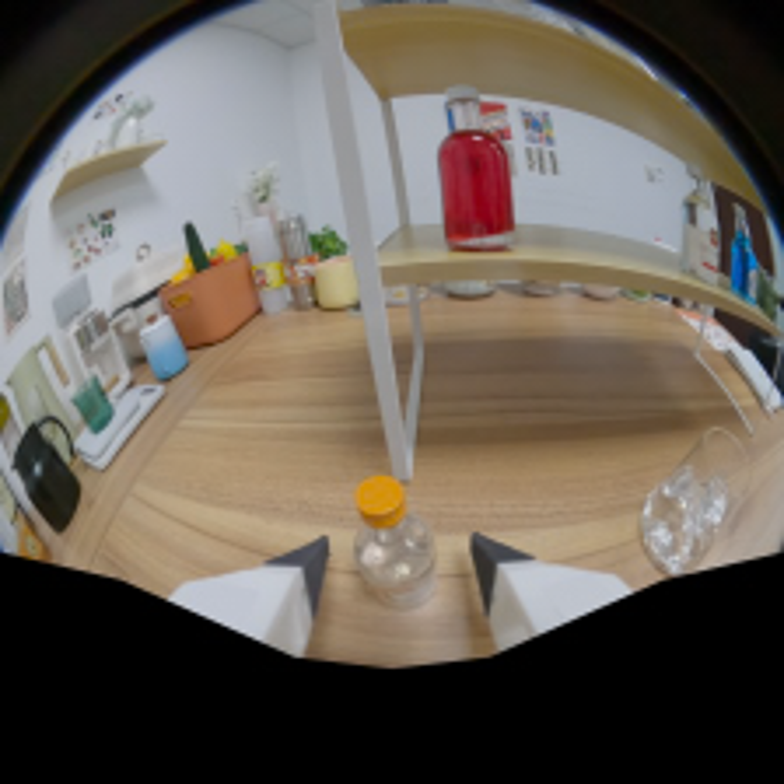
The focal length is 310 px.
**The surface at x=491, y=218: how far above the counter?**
It's 17.7 cm up.

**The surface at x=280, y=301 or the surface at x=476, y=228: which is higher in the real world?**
It's the surface at x=476, y=228.

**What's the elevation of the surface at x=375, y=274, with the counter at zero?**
It's 15.6 cm up.

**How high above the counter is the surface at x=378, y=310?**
Its height is 13.7 cm.

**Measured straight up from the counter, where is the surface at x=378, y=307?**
Its height is 13.9 cm.

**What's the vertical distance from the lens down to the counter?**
It's 18.9 cm up.

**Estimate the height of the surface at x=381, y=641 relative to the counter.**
Its height is 0.0 cm.

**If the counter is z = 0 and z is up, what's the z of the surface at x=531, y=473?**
It's 0.0 cm up.

